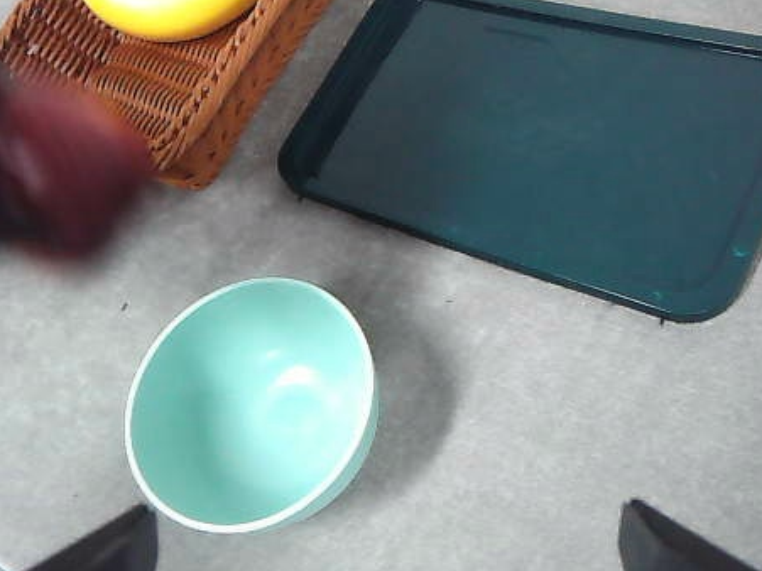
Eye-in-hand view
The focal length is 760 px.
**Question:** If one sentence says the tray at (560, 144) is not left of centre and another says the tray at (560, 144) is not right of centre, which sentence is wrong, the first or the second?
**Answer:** the second

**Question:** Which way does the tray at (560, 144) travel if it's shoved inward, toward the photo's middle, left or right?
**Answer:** left

